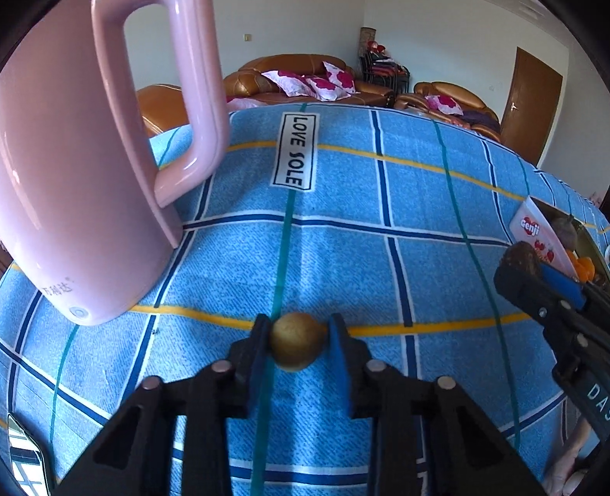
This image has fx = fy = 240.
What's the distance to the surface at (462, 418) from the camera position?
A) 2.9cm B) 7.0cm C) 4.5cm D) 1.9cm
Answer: C) 4.5cm
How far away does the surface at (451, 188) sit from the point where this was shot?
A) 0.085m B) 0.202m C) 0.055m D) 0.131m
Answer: B) 0.202m
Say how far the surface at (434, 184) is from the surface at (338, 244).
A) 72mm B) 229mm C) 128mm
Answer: C) 128mm
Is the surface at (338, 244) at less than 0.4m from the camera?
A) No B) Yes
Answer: B) Yes
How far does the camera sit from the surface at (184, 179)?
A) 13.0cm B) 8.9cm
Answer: A) 13.0cm
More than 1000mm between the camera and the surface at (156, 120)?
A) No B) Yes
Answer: A) No
